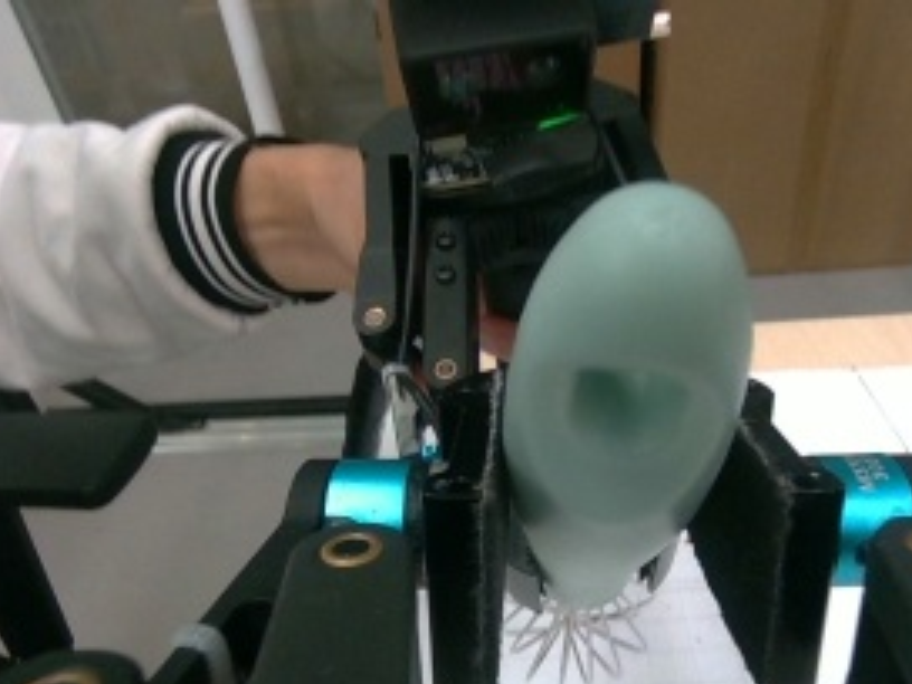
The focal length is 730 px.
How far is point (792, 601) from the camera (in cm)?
7.7
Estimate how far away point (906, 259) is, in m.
2.044
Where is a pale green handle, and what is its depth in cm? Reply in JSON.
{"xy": [628, 370], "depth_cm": 7.1}
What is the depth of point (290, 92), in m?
2.002
